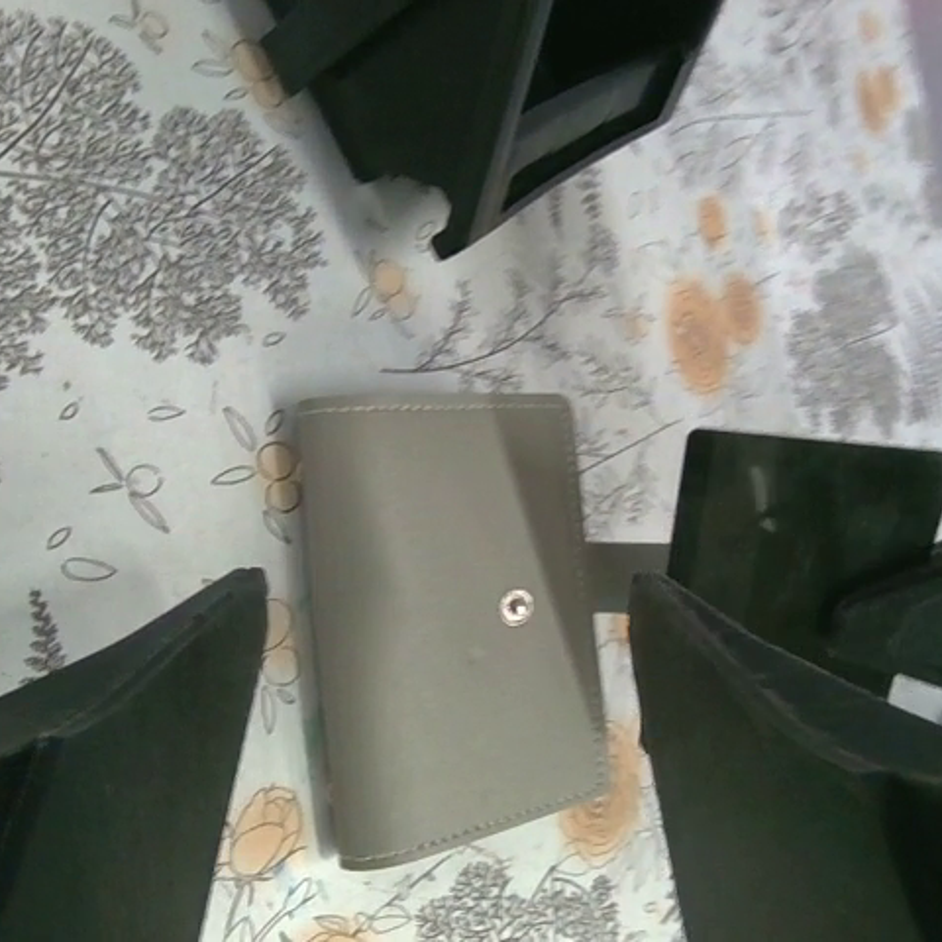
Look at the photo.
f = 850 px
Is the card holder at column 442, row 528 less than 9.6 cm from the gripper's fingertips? yes
